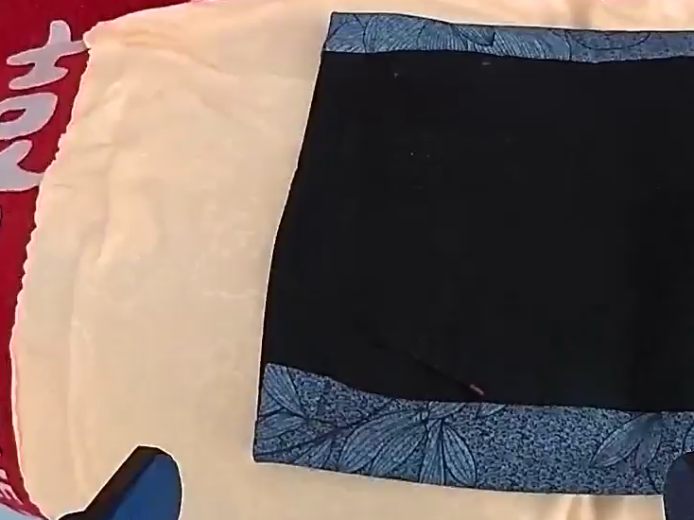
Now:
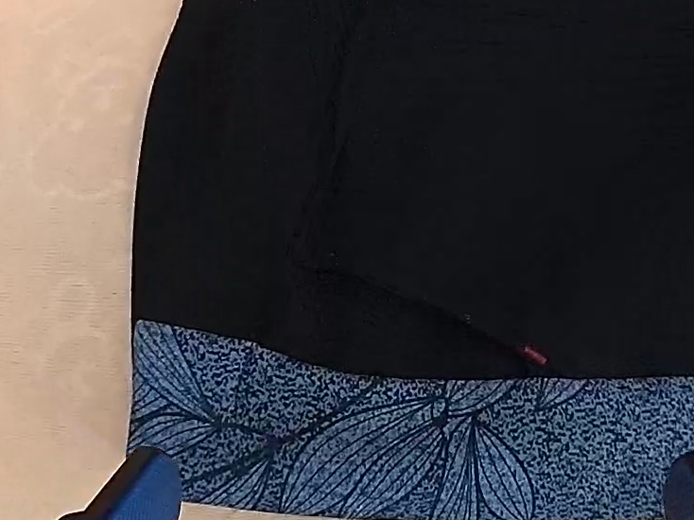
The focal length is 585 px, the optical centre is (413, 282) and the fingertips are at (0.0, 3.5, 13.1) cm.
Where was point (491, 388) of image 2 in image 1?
[452, 406]
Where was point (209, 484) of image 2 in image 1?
[300, 450]
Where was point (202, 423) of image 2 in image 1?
[299, 417]
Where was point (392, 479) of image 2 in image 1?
[398, 451]
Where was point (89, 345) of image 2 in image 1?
[231, 380]
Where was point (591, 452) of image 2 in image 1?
[507, 444]
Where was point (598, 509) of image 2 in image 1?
[515, 479]
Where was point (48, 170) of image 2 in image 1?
[206, 279]
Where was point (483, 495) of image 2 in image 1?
[447, 464]
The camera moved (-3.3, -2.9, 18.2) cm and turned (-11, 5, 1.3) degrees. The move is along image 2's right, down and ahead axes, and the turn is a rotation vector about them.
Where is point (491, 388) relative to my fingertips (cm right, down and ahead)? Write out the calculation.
Same point in image 1: (452, 406)
Lens distortion: small
With the camera's turn undone = (452, 406) rotated by (11, -5, -1.3) degrees = (402, 291)
Shift in y = 291 - 388 = -97 px
Pixels from centre = 291 - 282 = 9 px
Depth = (focal length * move down - pixels from centre * move ahead) / shift = (585 * (-2.9) - 9 * 18.2) / (-97) = (-1696.5 - 163.8) / (-97) = -1860.3 / (-97) = 19.2 cm
Right of the camera = (x - centre x) * depth / focal length = (491 - 413) * 19.2 / 585 = 2.6 cm
Down from the camera = (y - centre y) * depth / focal length = (388 - 282) * 19.2 / 585 = 3.5 cm
Offset = (right, down, depth) - fingertips = (2.6, 3.5, 19.2) - (0.0, 3.5, 13.1) = (2.6, 0.0, 6.1) cm
Would closing now pinch that exact spot? no
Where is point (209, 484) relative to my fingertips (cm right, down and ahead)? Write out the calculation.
Same point in image 1: (300, 450)
Lens distortion: noticeable, but triangulation still works here
With the camera's turn undone = (300, 450) rotated by (11, -5, -1.3) degrees = (254, 339)
Shift in y = 339 - 484 = -145 px
Pixels from centre = 339 - 282 = 57 px
Depth = (focal length * move down - pixels from centre * move ahead) / shift = (585 * (-2.9) - 57 * 18.2) / (-145) = (-1696.5 - 1037.4) / (-145) = -2733.9 / (-145) = 18.9 cm
Right of the camera: about -7.2 cm
Down from the camera: about 7.1 cm
Offset = (right, down, depth) - fingertips = (-7.2, 7.1, 18.9) - (0.0, 3.5, 13.1) = (-7.2, 3.6, 5.8) cm
Would closing now pinch that exact spot? no
